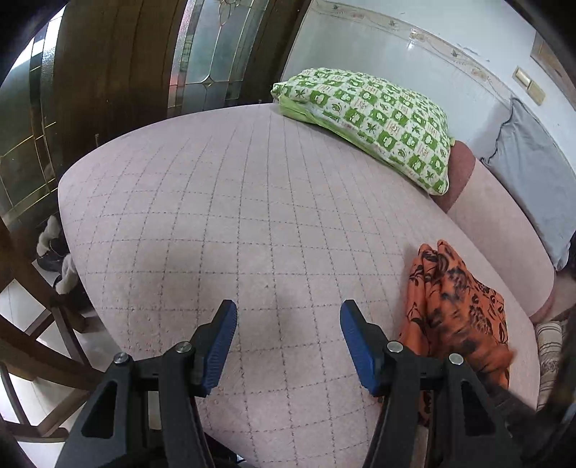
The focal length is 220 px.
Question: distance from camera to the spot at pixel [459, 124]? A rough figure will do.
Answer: 0.57 meters.

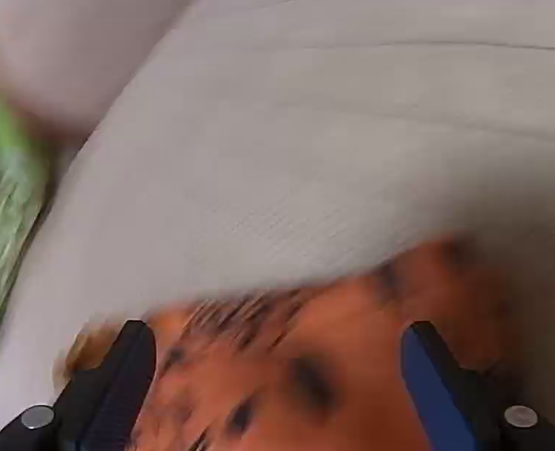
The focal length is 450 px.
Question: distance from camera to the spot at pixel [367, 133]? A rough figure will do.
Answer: 0.18 meters.

